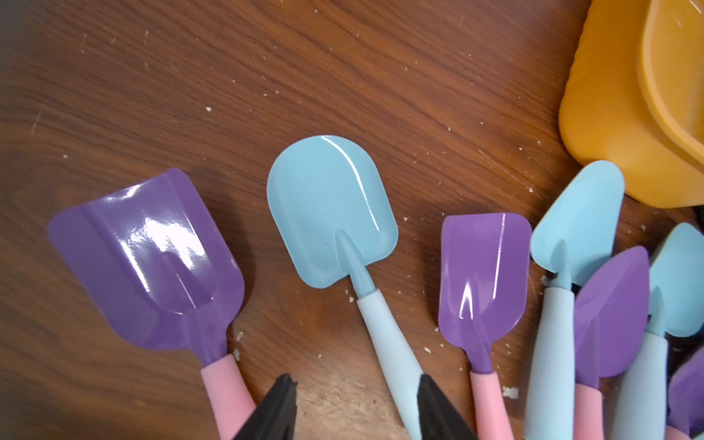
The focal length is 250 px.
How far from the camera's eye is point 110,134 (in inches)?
5.81

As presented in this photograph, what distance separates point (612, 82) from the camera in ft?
0.537

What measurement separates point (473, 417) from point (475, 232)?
12.4 cm

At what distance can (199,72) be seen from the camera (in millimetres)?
160

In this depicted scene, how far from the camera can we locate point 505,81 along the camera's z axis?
0.683 ft

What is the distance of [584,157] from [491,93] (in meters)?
0.089

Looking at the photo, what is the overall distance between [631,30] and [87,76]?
0.340 meters

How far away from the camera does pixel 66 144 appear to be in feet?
0.469

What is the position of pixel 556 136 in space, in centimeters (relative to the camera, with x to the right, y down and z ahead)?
(17.7, -7.6, 21.3)

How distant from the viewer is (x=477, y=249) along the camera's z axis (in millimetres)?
171

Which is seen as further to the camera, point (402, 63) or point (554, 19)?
point (554, 19)

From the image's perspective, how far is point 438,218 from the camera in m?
0.185

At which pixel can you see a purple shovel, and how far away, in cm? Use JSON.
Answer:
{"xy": [148, 258], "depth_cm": 13.5}

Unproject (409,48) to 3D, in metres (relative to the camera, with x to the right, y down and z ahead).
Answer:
(0.045, -0.133, 0.193)

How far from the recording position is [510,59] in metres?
0.211

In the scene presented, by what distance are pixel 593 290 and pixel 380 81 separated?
8.98 inches

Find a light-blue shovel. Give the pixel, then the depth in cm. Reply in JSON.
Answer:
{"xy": [332, 213], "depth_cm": 16.2}

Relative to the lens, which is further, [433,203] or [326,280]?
[433,203]
